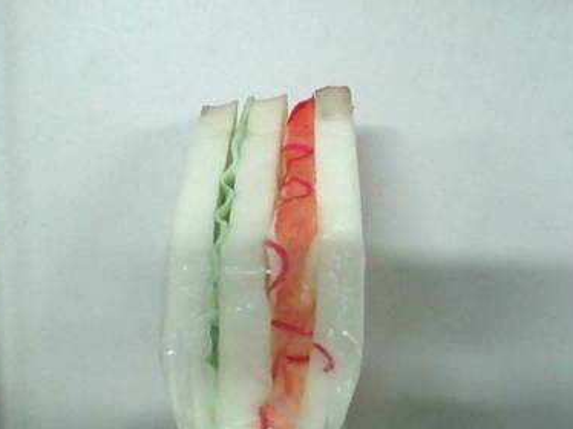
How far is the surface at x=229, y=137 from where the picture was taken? About 16 cm
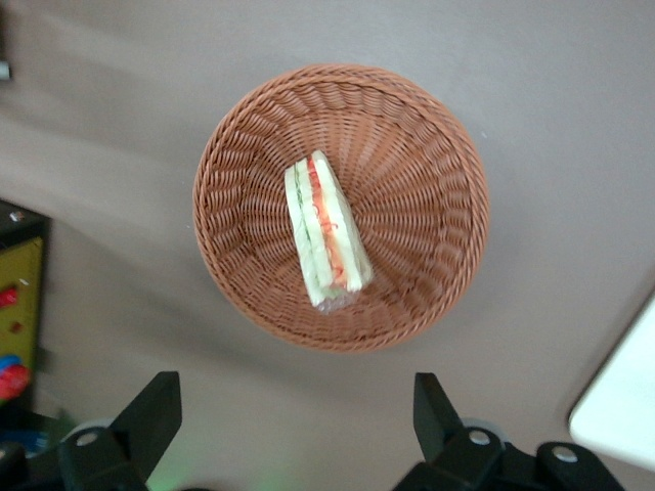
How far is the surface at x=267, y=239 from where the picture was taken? About 45 cm
